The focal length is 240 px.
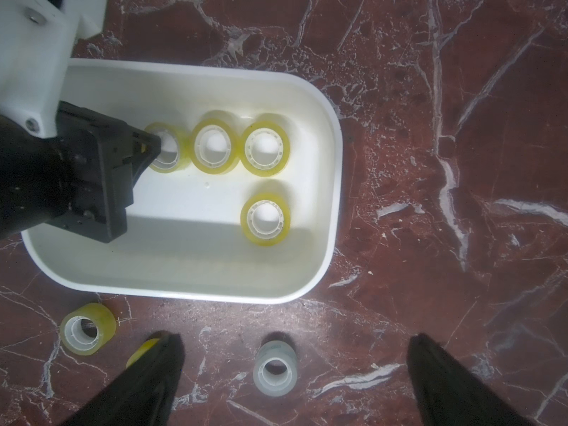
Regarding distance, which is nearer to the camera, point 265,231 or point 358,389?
point 265,231

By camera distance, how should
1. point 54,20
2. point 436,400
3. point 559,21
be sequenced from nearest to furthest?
point 436,400 → point 54,20 → point 559,21

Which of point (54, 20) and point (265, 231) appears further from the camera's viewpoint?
point (265, 231)

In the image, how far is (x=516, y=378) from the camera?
0.854 ft

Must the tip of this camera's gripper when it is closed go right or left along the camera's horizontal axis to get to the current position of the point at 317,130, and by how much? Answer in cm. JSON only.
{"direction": "right", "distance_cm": 2.6}

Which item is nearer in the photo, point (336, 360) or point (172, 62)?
point (172, 62)

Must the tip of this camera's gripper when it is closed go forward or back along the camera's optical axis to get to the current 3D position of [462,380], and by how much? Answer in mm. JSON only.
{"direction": "back", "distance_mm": 28}

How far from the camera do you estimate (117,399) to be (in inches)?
2.60

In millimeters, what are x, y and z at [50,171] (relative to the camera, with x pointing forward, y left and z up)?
(130, 122, 20)

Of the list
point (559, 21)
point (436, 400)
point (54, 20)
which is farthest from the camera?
point (559, 21)

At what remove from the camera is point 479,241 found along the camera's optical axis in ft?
0.802

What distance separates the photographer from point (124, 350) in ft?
0.911

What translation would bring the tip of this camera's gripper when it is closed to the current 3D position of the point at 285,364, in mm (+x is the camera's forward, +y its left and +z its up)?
(157, 3, -98)

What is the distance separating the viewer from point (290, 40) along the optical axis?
0.230 meters

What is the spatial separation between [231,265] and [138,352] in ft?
0.440

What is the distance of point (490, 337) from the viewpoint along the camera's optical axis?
25.6cm

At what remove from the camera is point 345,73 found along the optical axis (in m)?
0.231

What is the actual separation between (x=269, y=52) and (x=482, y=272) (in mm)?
307

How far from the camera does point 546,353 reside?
255 millimetres

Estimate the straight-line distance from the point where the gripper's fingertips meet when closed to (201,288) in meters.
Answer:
0.127

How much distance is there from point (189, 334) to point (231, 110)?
228 millimetres

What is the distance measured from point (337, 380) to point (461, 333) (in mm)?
146

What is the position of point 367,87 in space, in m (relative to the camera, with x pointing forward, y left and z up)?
(0.232, -0.083, 0.116)

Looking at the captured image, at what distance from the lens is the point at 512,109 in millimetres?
227

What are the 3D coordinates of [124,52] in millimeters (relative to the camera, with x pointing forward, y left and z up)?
(239, 155, 147)

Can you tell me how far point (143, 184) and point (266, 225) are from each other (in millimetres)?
131

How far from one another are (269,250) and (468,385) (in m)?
0.195
